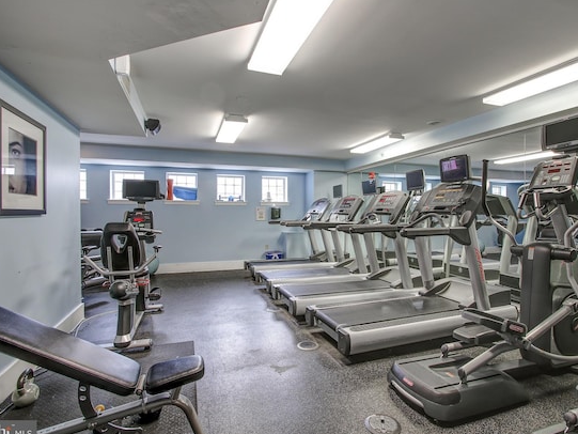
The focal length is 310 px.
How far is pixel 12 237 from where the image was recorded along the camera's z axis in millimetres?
2360

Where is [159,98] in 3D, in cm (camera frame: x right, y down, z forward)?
(-155, -142, 386)

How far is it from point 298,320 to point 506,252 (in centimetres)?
310

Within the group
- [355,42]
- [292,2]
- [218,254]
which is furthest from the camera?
[218,254]

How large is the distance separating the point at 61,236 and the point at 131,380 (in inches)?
97.2

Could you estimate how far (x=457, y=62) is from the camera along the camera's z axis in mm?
2864

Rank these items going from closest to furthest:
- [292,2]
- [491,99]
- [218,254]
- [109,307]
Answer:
1. [292,2]
2. [491,99]
3. [109,307]
4. [218,254]

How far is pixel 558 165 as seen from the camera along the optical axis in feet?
7.41

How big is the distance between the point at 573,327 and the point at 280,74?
3.10 meters

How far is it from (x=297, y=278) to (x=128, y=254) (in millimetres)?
2478

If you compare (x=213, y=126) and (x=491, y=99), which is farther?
(x=213, y=126)

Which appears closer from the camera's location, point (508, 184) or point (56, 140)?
point (56, 140)

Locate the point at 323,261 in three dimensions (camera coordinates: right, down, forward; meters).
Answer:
(0.73, 0.93, 6.55)

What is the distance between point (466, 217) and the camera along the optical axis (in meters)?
2.67

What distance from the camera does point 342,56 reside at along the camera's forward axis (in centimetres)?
279

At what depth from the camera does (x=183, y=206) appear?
711 cm

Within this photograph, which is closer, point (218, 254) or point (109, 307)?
point (109, 307)

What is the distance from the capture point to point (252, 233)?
756cm

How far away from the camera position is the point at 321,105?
4047mm

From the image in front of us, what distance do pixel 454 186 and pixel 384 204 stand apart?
3.94ft

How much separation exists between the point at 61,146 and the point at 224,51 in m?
2.00

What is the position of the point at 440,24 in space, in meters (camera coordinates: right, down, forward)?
(1.14, -1.45, 2.29)

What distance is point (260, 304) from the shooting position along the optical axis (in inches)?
175
